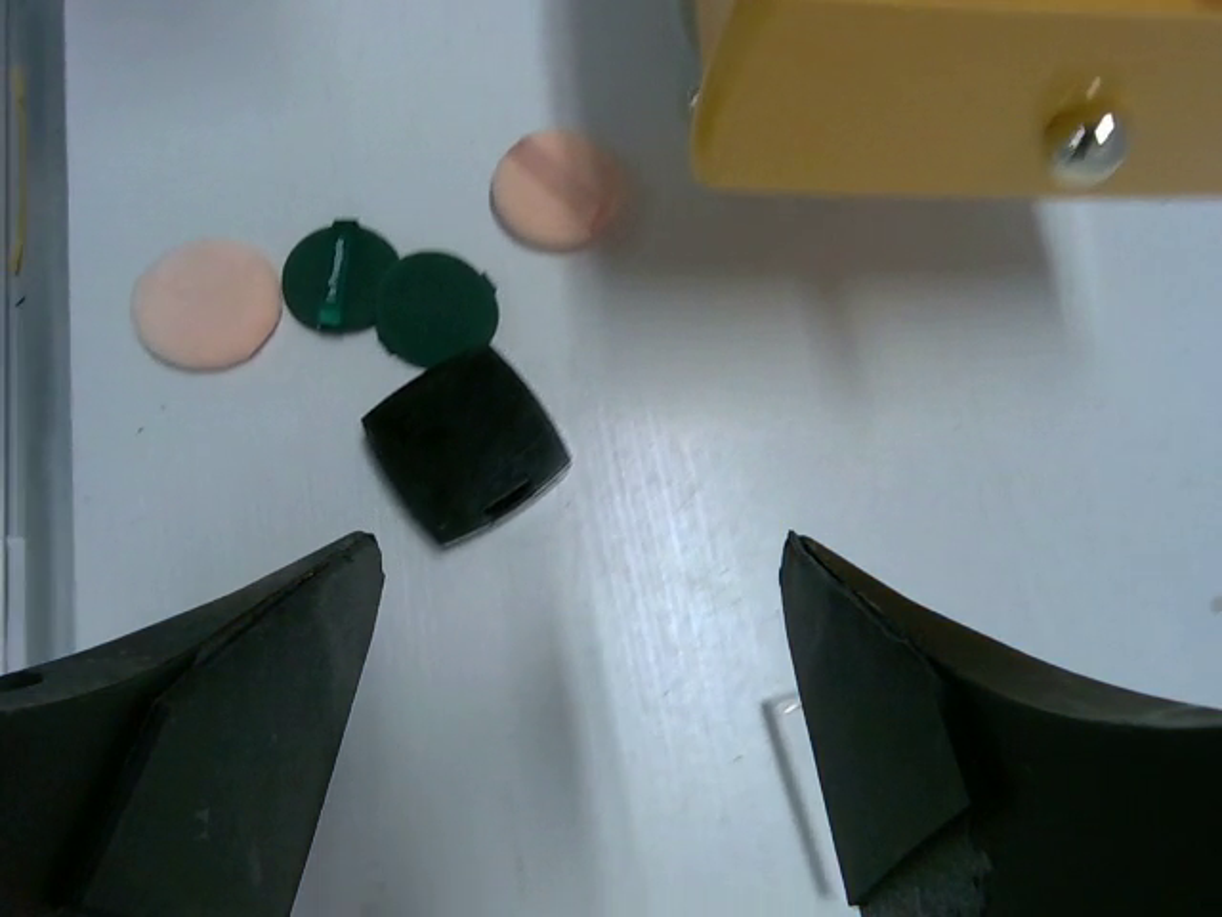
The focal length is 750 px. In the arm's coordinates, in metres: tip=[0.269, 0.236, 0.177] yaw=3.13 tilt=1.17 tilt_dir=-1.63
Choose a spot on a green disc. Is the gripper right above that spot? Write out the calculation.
Green disc: pixel (440, 314)
Where the gripper would land: (546, 617)
Gap right in the image ~ -0.051 m
Gap up in the image ~ 0.127 m
Image right, in the arm's axes = (cos(yaw), sin(yaw)) = (cos(3.13), sin(3.13)) = (-1.000, 0.012)
Image up, in the arm's axes = (-sin(yaw), cos(yaw)) = (-0.012, -1.000)
Move = gap right * image right + gap up * image up = -0.051 * (-1.000, 0.012) + 0.127 * (-0.012, -1.000) = (0.049, -0.128) m
Goal = tip + move = (0.269, 0.236) + (0.049, -0.128) = (0.318, 0.108) m
Distance to move = sqrt(0.049**2 + (-0.128)**2) = 0.137 m
Lined up (within 0.02 m)? 0.137 >= 0.02, so no
